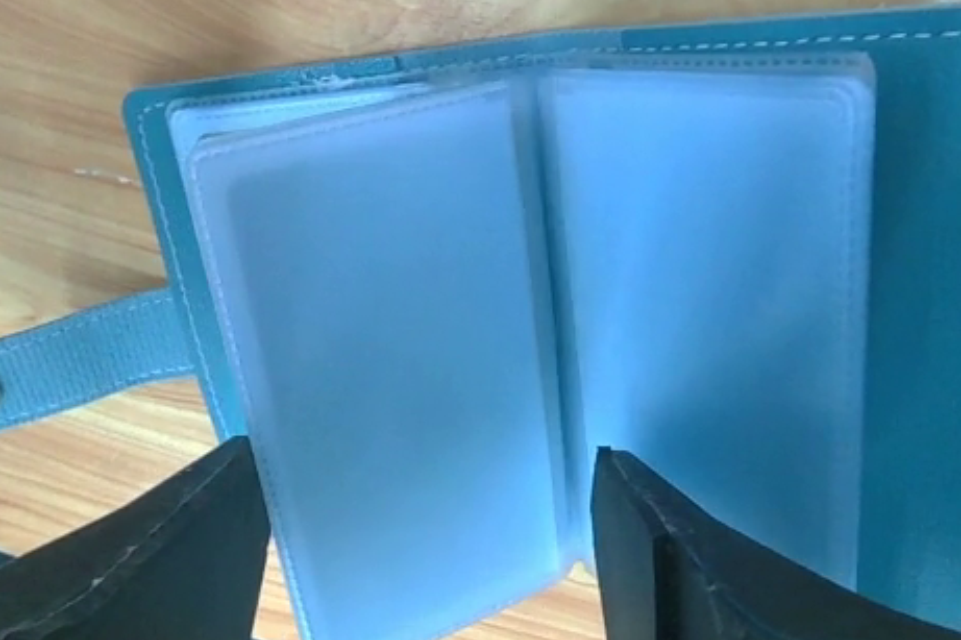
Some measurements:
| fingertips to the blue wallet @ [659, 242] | 54 mm |
